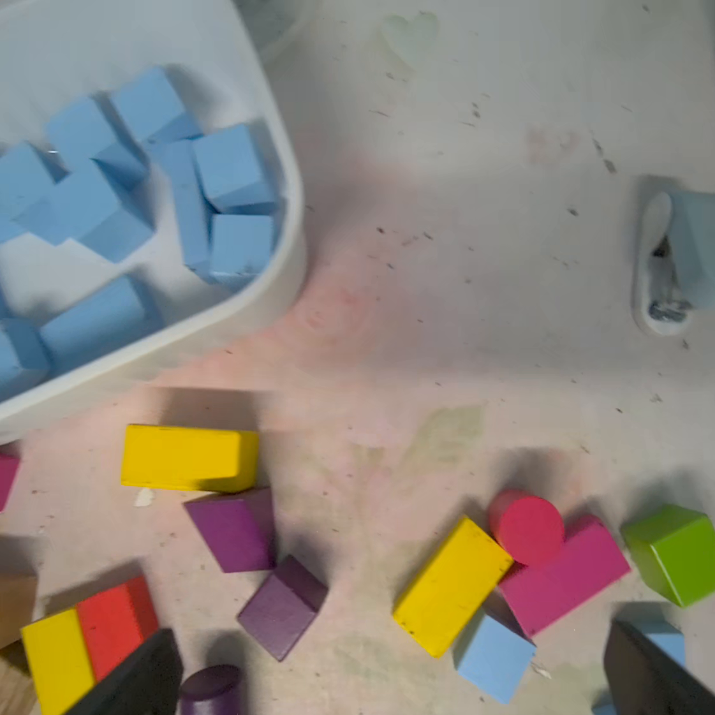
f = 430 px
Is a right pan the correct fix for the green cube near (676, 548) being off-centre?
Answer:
Yes
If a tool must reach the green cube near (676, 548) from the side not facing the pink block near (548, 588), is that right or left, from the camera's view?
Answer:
Right
